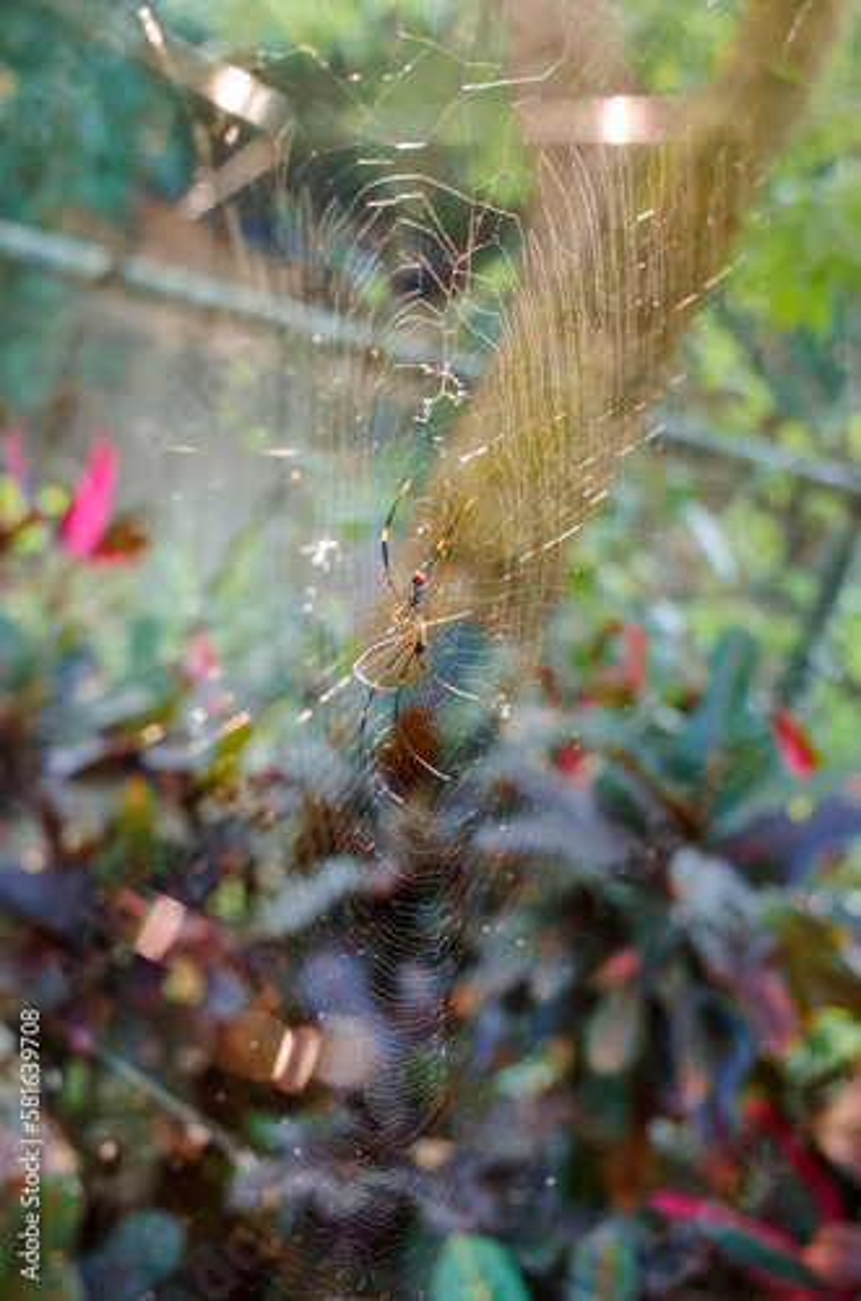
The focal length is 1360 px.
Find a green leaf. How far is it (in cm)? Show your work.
Pixel: (615, 1031)
Endpoints: (604, 1073), (628, 984)
Size in the image = sqrt((628 - 604)^2 + (1073 - 984)^2) = 92 px
True size ≈ 7.5 cm
Depth = focal length * true size / size in the image = 1360 * 7.5 / 92 = 110.9 cm
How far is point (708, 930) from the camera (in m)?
1.123
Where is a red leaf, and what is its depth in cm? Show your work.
Pixel: (797, 1156)
Endpoints: (753, 1099), (841, 1219)
Size in the image = sqrt((841 - 753)^2 + (1219 - 1099)^2) = 149 px
True size ≈ 12.4 cm
Depth = focal length * true size / size in the image = 1360 * 12.4 / 149 = 113.2 cm
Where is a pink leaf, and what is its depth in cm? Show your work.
Pixel: (92, 503)
Endpoints: (76, 558), (107, 443)
Size in the image = sqrt((107 - 76)^2 + (558 - 443)^2) = 119 px
True size ≈ 10.3 cm
Depth = focal length * true size / size in the image = 1360 * 10.3 / 119 = 117.7 cm
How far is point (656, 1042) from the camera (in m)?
1.146
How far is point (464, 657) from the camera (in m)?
1.098
